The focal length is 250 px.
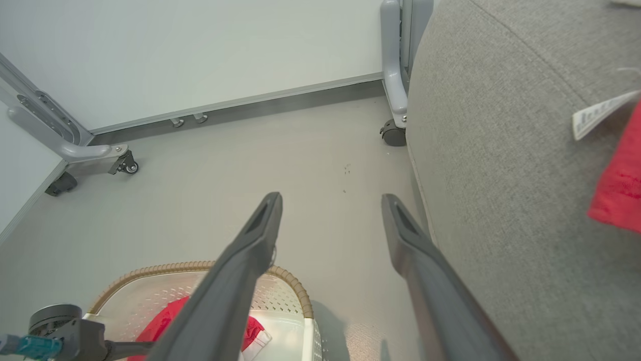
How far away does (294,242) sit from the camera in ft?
1.56

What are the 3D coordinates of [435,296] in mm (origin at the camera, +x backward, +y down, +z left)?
(-64, 30, -30)

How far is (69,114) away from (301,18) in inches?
30.21

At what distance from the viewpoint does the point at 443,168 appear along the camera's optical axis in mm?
239

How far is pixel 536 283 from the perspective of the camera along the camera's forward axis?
127 millimetres

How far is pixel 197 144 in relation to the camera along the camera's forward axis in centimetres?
74.0

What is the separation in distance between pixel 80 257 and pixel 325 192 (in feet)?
2.00

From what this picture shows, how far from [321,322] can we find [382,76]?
0.57 metres

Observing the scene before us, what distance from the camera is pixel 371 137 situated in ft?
1.97

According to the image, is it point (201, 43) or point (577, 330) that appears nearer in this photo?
point (577, 330)

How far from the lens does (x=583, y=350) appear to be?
0.10m

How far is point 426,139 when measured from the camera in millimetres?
293

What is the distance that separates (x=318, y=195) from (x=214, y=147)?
0.37 meters

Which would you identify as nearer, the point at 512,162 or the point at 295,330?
the point at 512,162

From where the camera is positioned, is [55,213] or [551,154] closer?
[551,154]

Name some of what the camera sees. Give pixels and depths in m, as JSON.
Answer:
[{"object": "seat", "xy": [480, 125], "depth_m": 0.180}]

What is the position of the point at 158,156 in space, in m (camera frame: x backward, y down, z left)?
(-0.748, -0.074, 0.489)

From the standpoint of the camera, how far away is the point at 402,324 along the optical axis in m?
0.36
